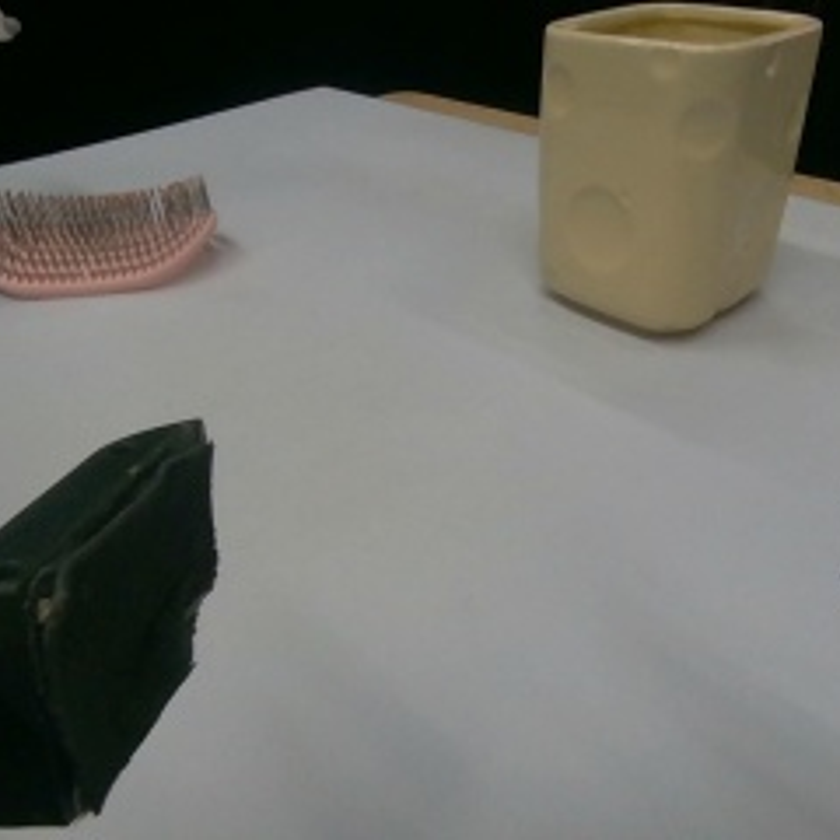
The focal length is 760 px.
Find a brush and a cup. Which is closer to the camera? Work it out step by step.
Brush: at (78, 236), depth ≈ 37.8 cm
Cup: at (673, 166), depth ≈ 26.0 cm
Depths: 26.0 < 37.8
Closer: cup
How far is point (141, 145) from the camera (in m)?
0.560
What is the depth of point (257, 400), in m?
0.283
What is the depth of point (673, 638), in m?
0.190
